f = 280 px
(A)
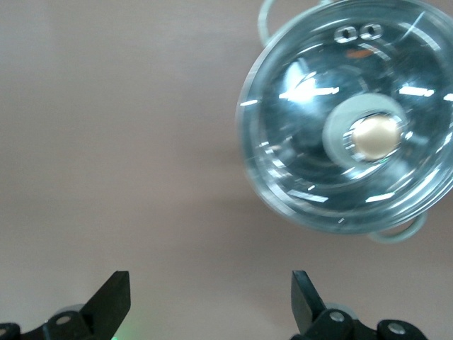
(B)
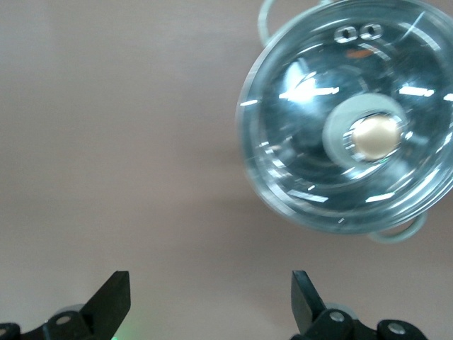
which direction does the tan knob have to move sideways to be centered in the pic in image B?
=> left
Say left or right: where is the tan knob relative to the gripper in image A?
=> right
